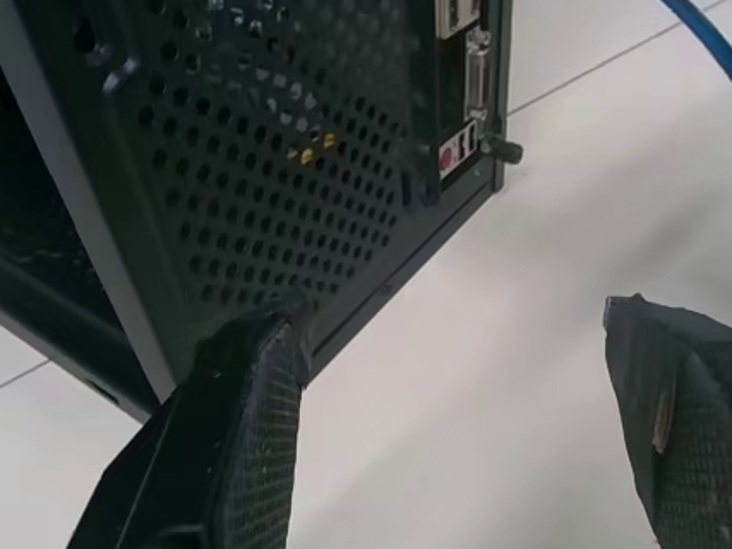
Does point 232,479 or point 390,84 sit farther from the camera? Use a full sentence.
Answer: Comparing how far point 232,479 and point 390,84 are from the camera, the farther is point 390,84.
For point 227,419 and point 396,33, whose distance to the camera is larger? Use a full sentence.
Answer: As for point 227,419 and point 396,33, the farther away is point 396,33.
Ranking point 364,131 and point 12,271 by distance from the camera, which comes out farther? Use a full sentence.
Answer: Of point 364,131 and point 12,271, the one farther from the camera is point 12,271.
Give the depth of point 314,259 relative to the camera. Use a full sentence.
Answer: The depth of point 314,259 is 23.2 centimetres.
Say how far point 314,259 is from point 232,479. Use a full sentence.
Answer: Point 314,259 and point 232,479 are 16.8 centimetres apart.
